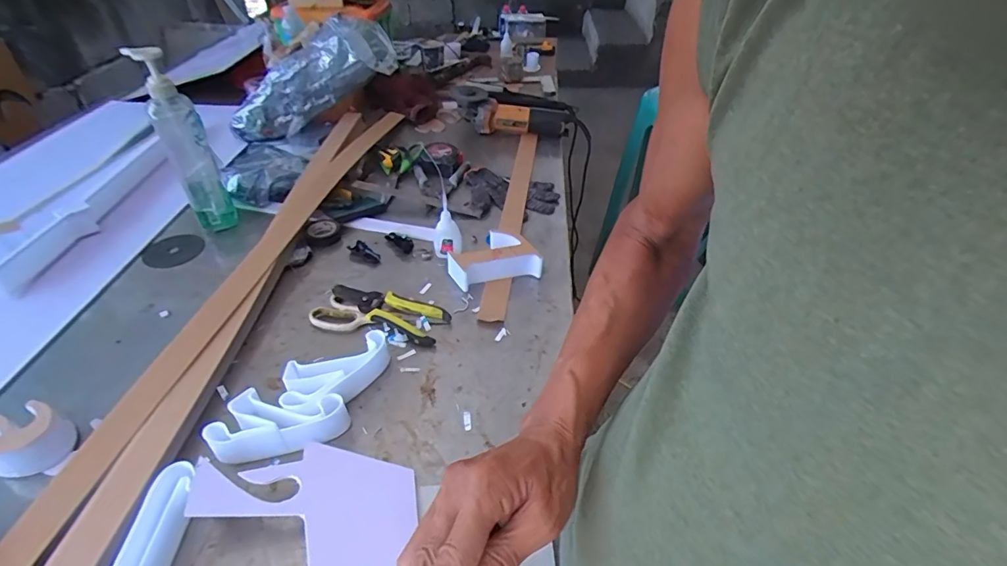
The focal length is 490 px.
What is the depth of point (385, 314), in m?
0.676
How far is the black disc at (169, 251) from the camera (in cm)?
80.7
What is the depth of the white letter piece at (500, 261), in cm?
76.3
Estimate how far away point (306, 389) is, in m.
0.536
